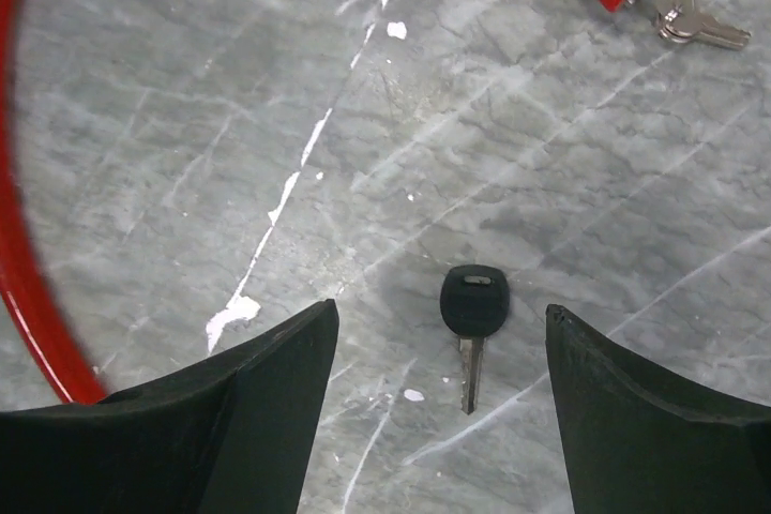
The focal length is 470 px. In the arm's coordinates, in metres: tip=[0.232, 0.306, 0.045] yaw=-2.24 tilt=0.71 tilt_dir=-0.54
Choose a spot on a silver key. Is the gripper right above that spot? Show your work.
Silver key: pixel (471, 345)
Going straight down, the gripper lands at: (450, 289)
Offset right in the picture ≈ 0.009 m
Offset up in the picture ≈ -0.024 m
Picture right, in the arm's axes = (cos(yaw), sin(yaw)) = (cos(-2.24), sin(-2.24)) = (-0.620, -0.784)
Picture up, in the arm's axes = (-sin(yaw), cos(yaw)) = (0.784, -0.620)
Move = offset right × picture right + offset up × picture up = 0.009 × (-0.620, -0.784) + (-0.024) × (0.784, -0.620) = (-0.024, 0.008) m
New position = tip + move = (0.232, 0.306) + (-0.024, 0.008) = (0.208, 0.314) m
Length of the move = √((-0.024)² + 0.008²) = 0.025 m
Lined up (within 0.02 m)? 0.025 ≥ 0.02, so no
